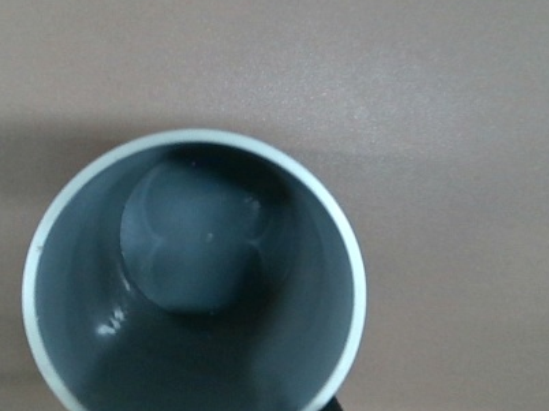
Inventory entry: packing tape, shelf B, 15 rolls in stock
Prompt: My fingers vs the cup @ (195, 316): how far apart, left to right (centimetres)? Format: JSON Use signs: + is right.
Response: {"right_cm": -0.3}

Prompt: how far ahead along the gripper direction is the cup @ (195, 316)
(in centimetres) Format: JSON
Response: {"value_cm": 4.6}

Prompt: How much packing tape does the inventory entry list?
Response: 15 rolls

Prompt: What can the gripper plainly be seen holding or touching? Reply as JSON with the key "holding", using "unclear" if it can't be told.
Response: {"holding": "unclear"}

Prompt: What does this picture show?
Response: It shows a blue-grey cup with a pale rim, seen from above on a plain brownish-grey surface.

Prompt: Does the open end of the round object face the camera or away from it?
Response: Towards the camera

